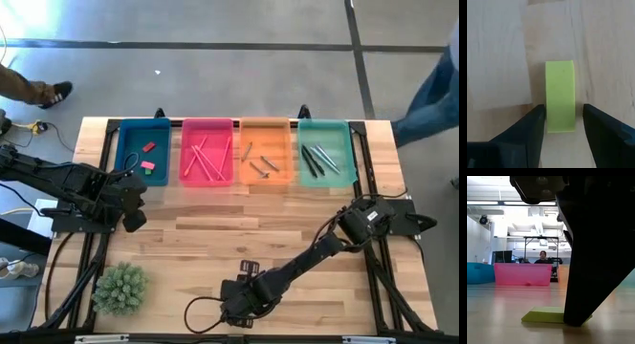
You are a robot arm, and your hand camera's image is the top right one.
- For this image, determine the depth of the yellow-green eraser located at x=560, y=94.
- 92 millimeters.
